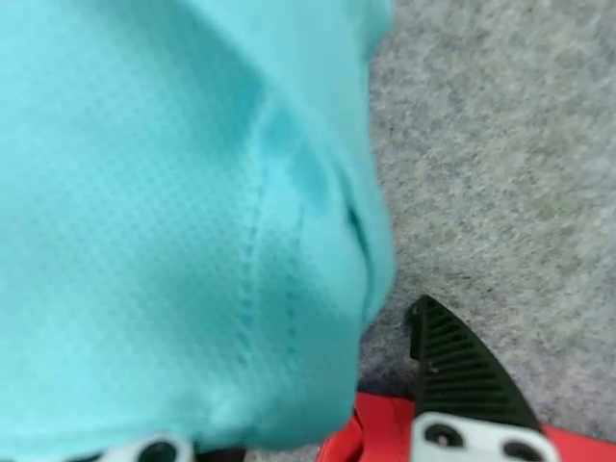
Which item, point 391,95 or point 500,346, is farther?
point 500,346

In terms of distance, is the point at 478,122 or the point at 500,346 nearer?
the point at 478,122

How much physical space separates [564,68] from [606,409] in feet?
0.34

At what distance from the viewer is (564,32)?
0.323ft

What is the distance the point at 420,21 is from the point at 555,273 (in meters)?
0.07

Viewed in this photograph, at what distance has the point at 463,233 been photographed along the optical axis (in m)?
0.11

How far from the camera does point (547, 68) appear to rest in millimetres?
101

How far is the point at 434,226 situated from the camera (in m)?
0.11

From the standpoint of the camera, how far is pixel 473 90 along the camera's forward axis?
0.10 meters

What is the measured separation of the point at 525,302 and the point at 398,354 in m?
0.04

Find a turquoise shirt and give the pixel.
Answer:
(173,211)

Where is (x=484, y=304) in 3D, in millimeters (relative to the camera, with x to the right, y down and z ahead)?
(51, 21, 120)

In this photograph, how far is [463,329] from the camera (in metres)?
0.10

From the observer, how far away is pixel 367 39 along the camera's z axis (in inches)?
3.74

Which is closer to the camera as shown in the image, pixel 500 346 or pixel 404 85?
pixel 404 85

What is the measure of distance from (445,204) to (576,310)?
5.0cm

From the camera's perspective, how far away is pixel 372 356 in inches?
4.94

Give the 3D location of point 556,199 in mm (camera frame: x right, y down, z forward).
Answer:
(65, -7, 111)
